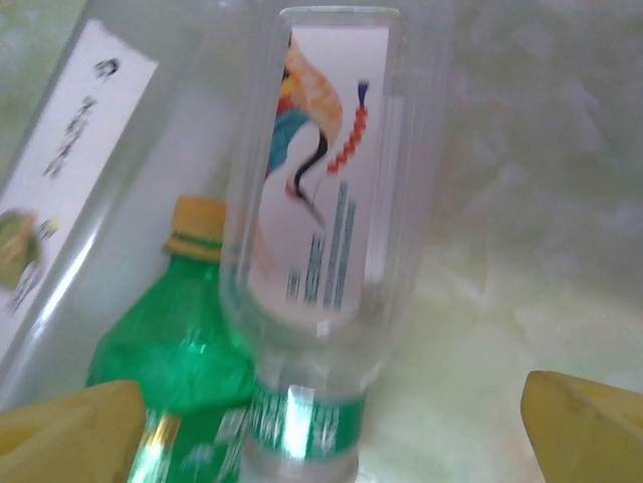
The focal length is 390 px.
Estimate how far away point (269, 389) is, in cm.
11.9
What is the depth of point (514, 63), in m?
0.14
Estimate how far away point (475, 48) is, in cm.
14.6
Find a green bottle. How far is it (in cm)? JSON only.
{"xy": [171, 344], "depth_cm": 12.2}
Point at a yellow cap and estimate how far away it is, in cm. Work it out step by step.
Location: (199, 216)
Edges: (191, 256), (203, 199)
Size in the image = √((203 − 191)² + (256 − 199)²) = 58 px
Actual size ≈ 1.9 cm
Depth = focal length × actual size / size in the image = 390 × 1.9 / 58 = 12.8 cm
